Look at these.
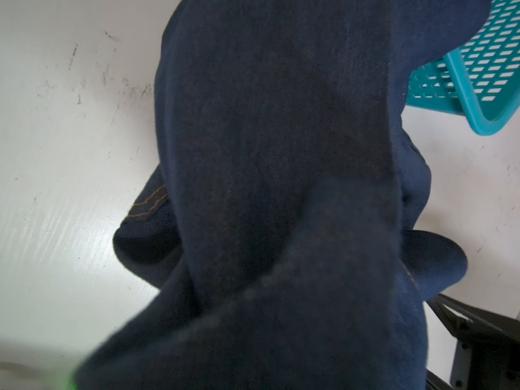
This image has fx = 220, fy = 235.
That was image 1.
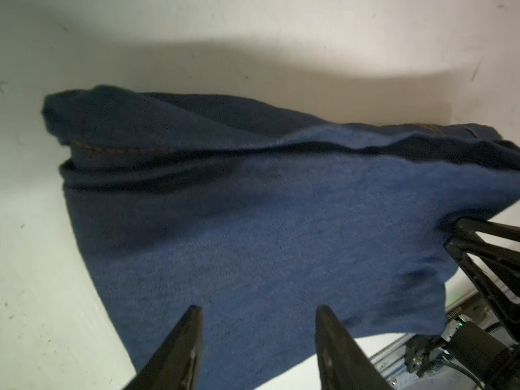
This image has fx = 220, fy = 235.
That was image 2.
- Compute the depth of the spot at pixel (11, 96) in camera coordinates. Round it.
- 11 cm
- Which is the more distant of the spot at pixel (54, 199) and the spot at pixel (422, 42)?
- The spot at pixel (422, 42)
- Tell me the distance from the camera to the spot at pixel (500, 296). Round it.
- 18 cm
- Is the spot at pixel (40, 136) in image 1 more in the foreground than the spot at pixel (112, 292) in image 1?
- Yes
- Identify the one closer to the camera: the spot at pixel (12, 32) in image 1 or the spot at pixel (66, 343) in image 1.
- The spot at pixel (12, 32) in image 1
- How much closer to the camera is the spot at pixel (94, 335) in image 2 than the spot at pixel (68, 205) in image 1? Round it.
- 3 cm
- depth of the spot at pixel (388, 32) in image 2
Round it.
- 17 cm
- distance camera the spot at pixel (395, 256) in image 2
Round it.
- 22 cm
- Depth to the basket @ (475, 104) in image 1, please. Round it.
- 18 cm
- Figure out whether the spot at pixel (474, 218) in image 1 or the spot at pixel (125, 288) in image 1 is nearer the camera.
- The spot at pixel (125, 288) in image 1
